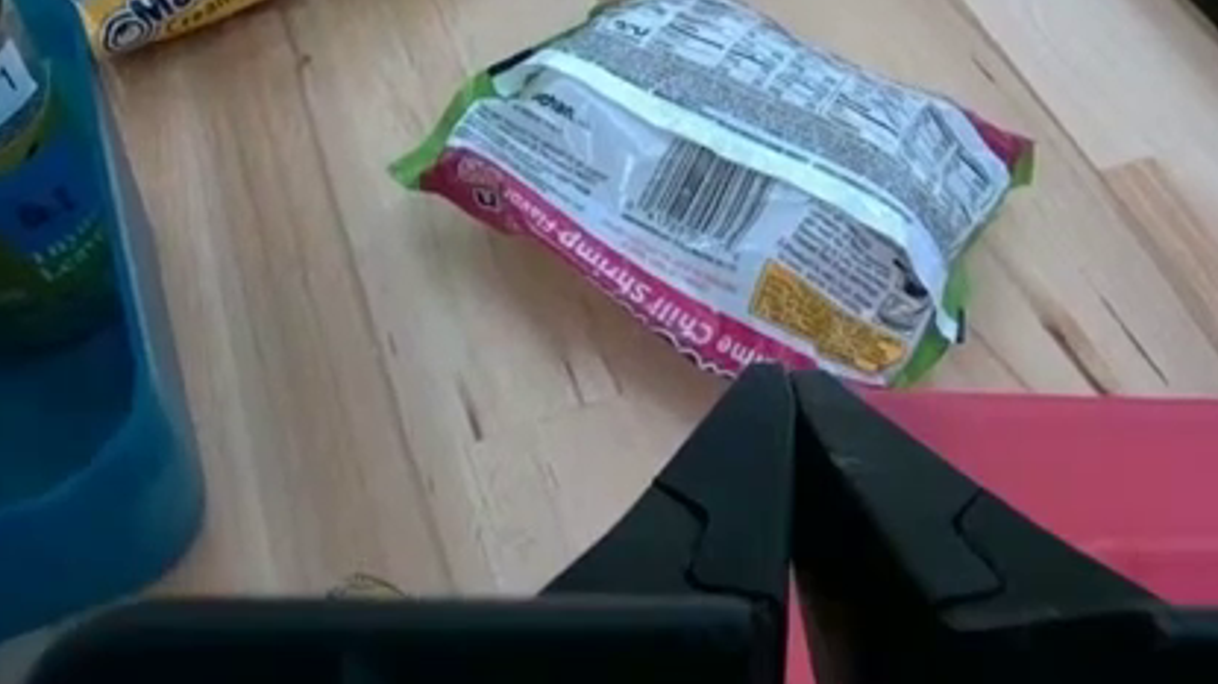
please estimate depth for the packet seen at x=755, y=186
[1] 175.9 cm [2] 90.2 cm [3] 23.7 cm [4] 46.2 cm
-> 3
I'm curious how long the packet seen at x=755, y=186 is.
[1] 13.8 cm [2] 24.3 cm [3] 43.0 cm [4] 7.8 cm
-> 1
